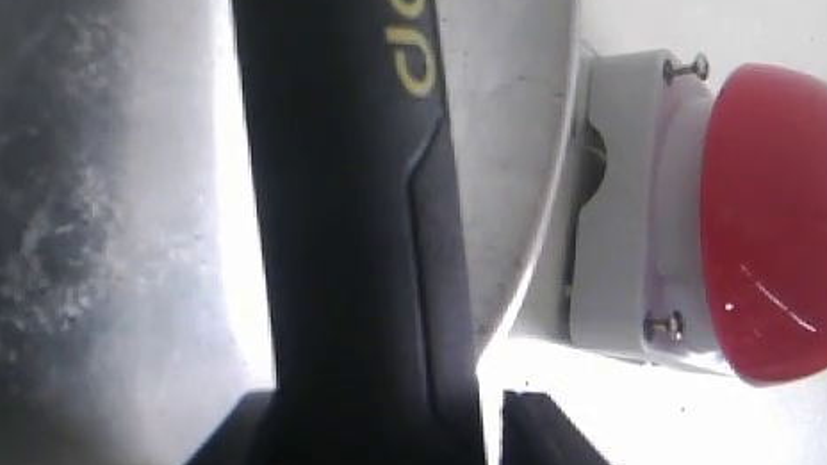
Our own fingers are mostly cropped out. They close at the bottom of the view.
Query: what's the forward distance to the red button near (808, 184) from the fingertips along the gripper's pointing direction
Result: 10.8 centimetres
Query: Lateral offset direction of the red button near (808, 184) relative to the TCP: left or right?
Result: right
